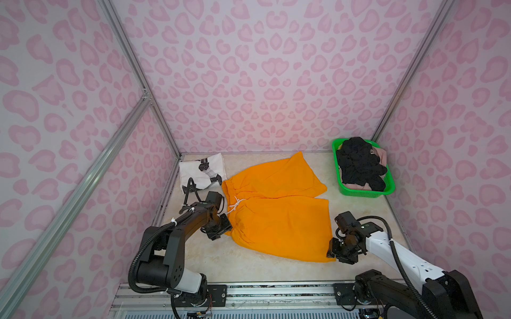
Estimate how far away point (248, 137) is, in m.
1.18
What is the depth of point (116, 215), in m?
0.77
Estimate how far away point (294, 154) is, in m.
1.21
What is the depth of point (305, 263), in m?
0.82
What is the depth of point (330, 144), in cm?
121.1
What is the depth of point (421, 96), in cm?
85.8
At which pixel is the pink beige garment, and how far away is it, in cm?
(382, 154), 105.5 cm
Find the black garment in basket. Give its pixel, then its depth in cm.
(359, 166), 102.0 cm
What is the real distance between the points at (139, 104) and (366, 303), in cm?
121.5
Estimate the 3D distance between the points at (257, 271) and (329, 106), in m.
0.86
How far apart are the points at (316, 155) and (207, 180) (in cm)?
66.4
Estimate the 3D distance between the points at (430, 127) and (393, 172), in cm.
29.1
